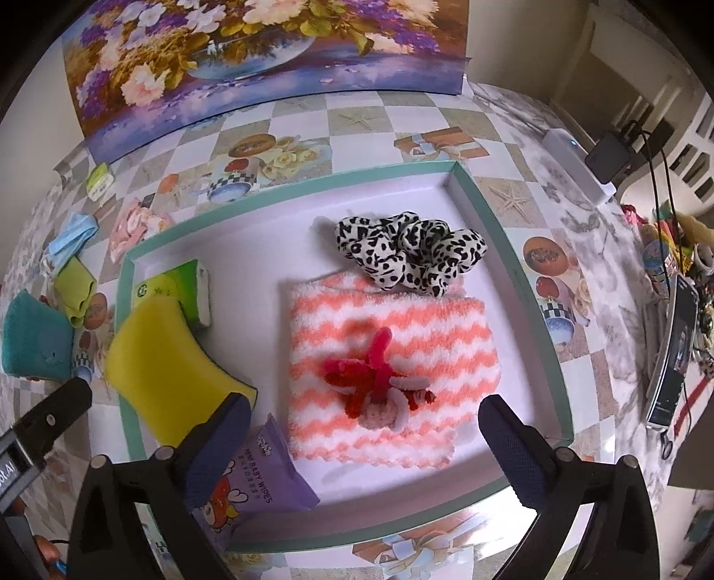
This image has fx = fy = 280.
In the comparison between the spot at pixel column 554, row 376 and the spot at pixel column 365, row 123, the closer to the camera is the spot at pixel column 554, row 376.
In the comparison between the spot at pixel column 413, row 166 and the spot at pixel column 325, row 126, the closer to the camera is the spot at pixel column 413, row 166.
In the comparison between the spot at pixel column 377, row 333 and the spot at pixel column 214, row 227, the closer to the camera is the spot at pixel column 377, row 333.
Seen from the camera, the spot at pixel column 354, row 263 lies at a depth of 18.9 centimetres.
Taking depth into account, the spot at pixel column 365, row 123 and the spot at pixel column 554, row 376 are 29.0 centimetres apart.
